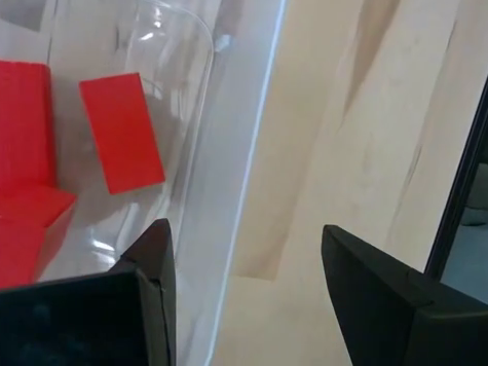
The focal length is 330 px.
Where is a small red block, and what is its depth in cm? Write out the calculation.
Pixel: (13, 83)
Edges: (11, 61), (19, 182)
Size in pixels = sqrt((19 - 11)^2 + (182 - 61)^2) = 121 px
Physical size ≈ 5.7 cm
Distance from the camera = focal length * physical size / size in pixels = 330 * 5.7 / 121 = 15.5 cm
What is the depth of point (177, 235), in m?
0.212
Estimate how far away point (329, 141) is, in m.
0.237
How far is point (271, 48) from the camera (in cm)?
21.2
